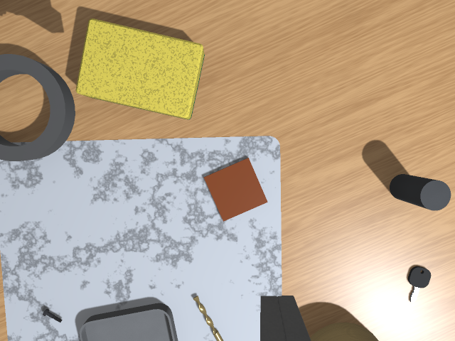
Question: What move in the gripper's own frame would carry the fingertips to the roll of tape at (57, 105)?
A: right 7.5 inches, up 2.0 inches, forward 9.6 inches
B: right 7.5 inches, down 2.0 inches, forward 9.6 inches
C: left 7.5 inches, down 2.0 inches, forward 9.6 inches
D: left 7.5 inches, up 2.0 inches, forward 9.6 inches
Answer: D

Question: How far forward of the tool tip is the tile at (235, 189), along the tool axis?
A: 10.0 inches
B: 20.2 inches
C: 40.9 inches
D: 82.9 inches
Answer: A

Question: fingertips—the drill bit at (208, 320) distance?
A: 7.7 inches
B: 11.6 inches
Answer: B

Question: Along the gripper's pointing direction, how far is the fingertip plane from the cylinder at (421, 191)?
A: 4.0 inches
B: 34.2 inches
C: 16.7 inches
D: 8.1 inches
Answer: D

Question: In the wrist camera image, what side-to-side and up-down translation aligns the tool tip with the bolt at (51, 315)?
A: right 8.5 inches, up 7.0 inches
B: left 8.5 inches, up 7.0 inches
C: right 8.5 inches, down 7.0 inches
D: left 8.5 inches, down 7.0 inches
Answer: D

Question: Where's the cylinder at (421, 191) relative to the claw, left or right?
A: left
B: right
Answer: B

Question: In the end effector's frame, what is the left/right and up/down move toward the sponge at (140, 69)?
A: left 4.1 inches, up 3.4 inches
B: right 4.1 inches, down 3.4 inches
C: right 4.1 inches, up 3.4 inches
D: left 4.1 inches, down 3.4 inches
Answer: A

